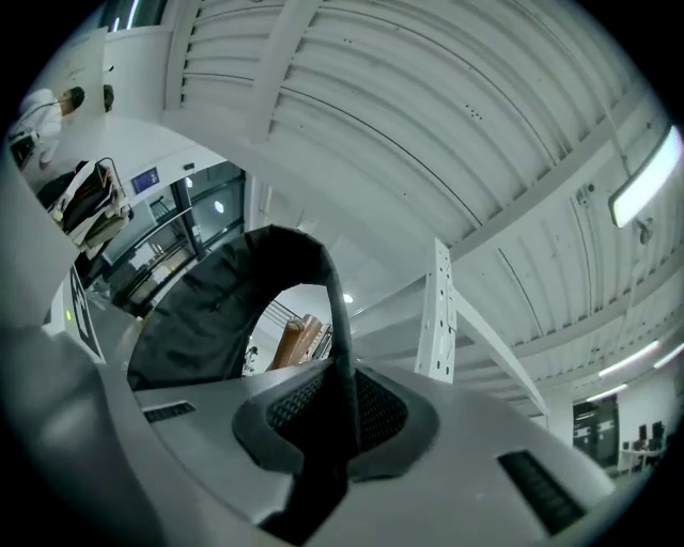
### What is the range offset of the spot at column 242, row 181 behind the spot at column 460, row 154? Report lengths in centimetres. Reply in plain English.
Roughly 263.8 cm.

### Compute the depth of the spot at column 368, row 165 in camera coordinates. Report lengths in centimetres. Reply in plain English.
Roughly 99.8 cm.

### Camera distance of the spot at column 317, row 163? Report lengths in centimetres. Reply in plain English.
Somewhere near 110.4 cm.

### What's the depth to the spot at column 222, row 152? Report lengths in centimetres. Reply in plain English.
Depth: 109.2 cm.

### what depth is the spot at column 263, row 165 at
Report lengths in centimetres. Reply in plain English.
About 111.7 cm.

### How far does the spot at column 262, row 159 lie from the point of view of this shot? Report lengths in centimetres. Reply in plain English.
About 108.8 cm from the camera.

